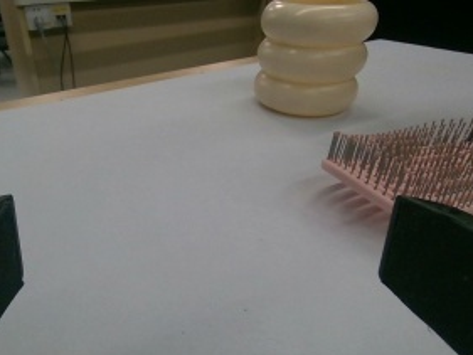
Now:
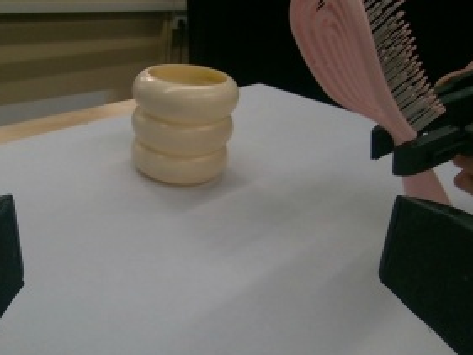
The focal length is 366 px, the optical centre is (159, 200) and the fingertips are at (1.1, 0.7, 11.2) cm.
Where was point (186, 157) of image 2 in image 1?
[314, 85]
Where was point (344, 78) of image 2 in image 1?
out of view
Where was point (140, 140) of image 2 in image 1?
[266, 72]
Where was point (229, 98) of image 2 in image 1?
[367, 19]
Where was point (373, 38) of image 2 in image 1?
out of view
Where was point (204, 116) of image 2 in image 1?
[338, 39]
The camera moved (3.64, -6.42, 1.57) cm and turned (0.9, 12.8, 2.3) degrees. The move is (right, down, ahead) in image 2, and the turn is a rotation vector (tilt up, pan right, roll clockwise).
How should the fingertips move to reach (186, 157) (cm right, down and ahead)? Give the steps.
Same point in image 1: (314, 85)
Lens distortion: small
Without the rotation = (314, 85) rotated by (-0.9, -12.8, -2.3) degrees = (220, 94)
Parallax in y = 94 − 157 = -63 px
Pixels from centre = 94 − 200 = -106 px
Depth = (focal length × move down − pixels from centre × move ahead) ÷ parallax = (366 × (-6.42) − (-106) × 1.57) ÷ (-63) = (-2349.72 − (-166.42)) ÷ (-63) = -2183.3 ÷ (-63) = 34.7 cm
Right of the camera = (x − centre x) × depth ÷ focal length = (186 − 159) × 34.7 ÷ 366 = 2.6 cm
Down from the camera = (y − centre y) × depth ÷ focal length = (157 − 200) × 34.7 ÷ 366 = -4.1 cm
From the fingertips = (right, down, depth) − fingertips = (2.6, -4.1, 34.7) − (1.1, 0.7, 11.2) = (1.5, -4.8, 23.5) cm
Between the fingers? no
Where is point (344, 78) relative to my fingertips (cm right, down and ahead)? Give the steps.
Same point in image 1: out of view, so can't triangulate
Depth ≈ 21.7 cm
Right of the camera ≈ 11.1 cm
Down from the camera ≈ -7.4 cm
From the fingertips = (right, down, depth) − fingertips = (11.1, -7.4, 21.7) − (1.1, 0.7, 11.2) = (10.0, -8.1, 10.5) cm
Between the fingers? no
